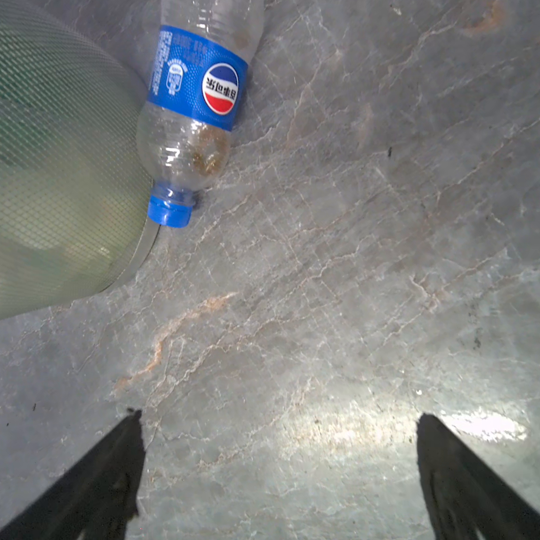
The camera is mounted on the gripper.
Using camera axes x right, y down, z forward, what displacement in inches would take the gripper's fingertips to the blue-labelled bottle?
(-1.5, -7.0, 3.4)
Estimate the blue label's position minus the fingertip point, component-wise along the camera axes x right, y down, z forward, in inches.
(-1.8, -5.8, 3.6)
